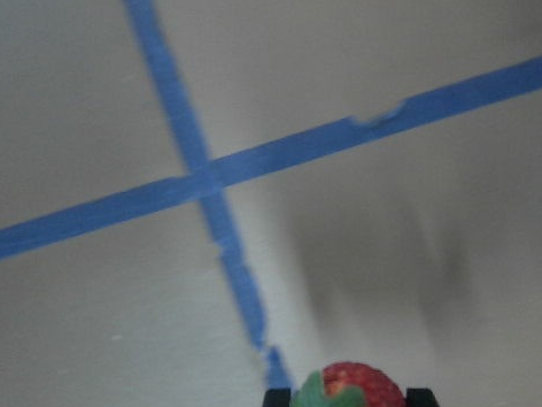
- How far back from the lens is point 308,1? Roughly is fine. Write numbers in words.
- Seventeen centimetres.
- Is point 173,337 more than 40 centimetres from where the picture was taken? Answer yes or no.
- No.
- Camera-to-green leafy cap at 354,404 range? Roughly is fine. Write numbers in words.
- Thirteen centimetres.
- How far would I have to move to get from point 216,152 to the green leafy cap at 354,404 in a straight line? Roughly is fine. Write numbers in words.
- Nine centimetres.
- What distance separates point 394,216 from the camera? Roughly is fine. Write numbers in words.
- Eighteen centimetres.
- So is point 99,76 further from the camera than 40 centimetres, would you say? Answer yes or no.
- No.
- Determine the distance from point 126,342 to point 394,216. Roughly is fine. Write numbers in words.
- Eleven centimetres.
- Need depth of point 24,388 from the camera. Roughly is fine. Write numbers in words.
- Twenty centimetres.
